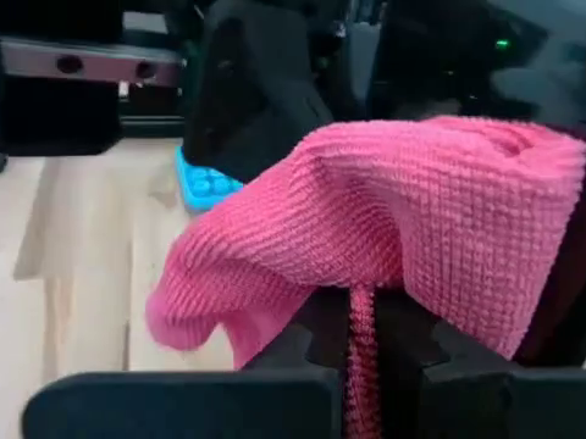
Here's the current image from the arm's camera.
The range from the camera to the point at (173, 207) is 437 mm.
The depth of the point at (145, 343) is 312 mm.
Of the point at (244, 151) and the point at (131, 244), the one nearer the lens is the point at (244, 151).
distance from the point at (173, 207) to the point at (244, 151) is roughly 326 mm
